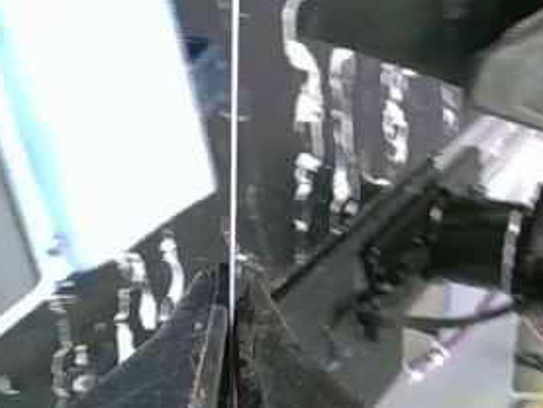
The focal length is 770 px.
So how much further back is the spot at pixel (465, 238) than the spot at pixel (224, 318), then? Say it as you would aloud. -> thirty-nine centimetres
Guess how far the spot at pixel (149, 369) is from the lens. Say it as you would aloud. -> nine centimetres
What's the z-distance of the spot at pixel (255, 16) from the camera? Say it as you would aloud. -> thirty-four centimetres
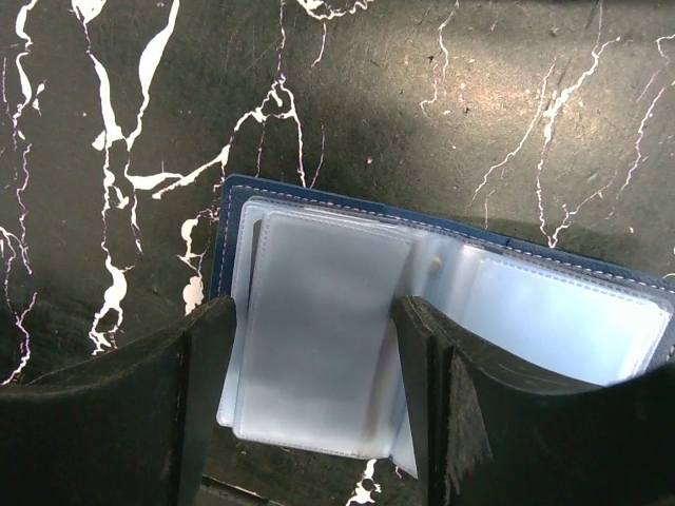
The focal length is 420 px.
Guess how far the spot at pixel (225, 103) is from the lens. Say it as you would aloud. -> fourteen centimetres
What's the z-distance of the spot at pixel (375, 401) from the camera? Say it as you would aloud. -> sixteen centimetres
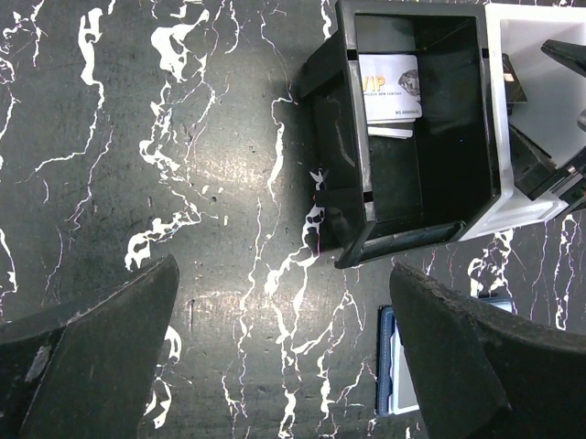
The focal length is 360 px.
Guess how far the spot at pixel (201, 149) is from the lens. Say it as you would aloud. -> twenty-seven centimetres
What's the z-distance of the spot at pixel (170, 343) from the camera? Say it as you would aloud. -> twenty-seven centimetres
